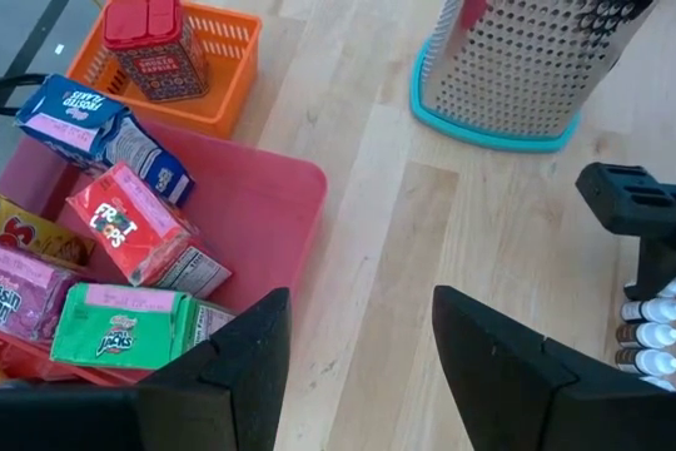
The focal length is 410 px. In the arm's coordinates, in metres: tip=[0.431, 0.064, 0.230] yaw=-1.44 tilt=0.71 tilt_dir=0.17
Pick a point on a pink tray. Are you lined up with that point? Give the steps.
Pink tray: at (258, 202)
Where the gripper would land if lowered vertically: (347, 353)
Offset right in the picture ≈ -0.077 m
Offset up in the picture ≈ 0.130 m
Picture right, in the arm's axes = (cos(yaw), sin(yaw)) = (cos(-1.44), sin(-1.44)) = (0.130, -0.991)
Picture up, in the arm's axes = (-sin(yaw), cos(yaw)) = (0.991, 0.130)
Move = offset right × picture right + offset up × picture up = -0.077 × (0.130, -0.991) + 0.130 × (0.991, 0.130) = (0.119, 0.093) m
Target = tip + move = (0.431, 0.064) + (0.119, 0.093) = (0.550, 0.157) m
Length of the move = √(0.119² + 0.093²) = 0.151 m
Lined up (within 0.02 m)? 0.151 ≥ 0.02, so no
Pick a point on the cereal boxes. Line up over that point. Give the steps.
Cereal boxes: at (125, 232)
Where the gripper would land if lowered vertically: (347, 353)
Offset right in the picture ≈ -0.128 m
Offset up in the picture ≈ 0.060 m
Picture right, in the arm's axes = (cos(yaw), sin(yaw)) = (cos(-1.44), sin(-1.44)) = (0.130, -0.991)
Picture up, in the arm's axes = (-sin(yaw), cos(yaw)) = (0.991, 0.130)
Move = offset right × picture right + offset up × picture up = -0.128 × (0.130, -0.991) + 0.060 × (0.991, 0.130) = (0.043, 0.135) m
Target = tip + move = (0.431, 0.064) + (0.043, 0.135) = (0.474, 0.199) m
Length of the move = √(0.043² + 0.135²) = 0.142 m
Already lined up (within 0.02 m)? 0.142 ≥ 0.02, so no
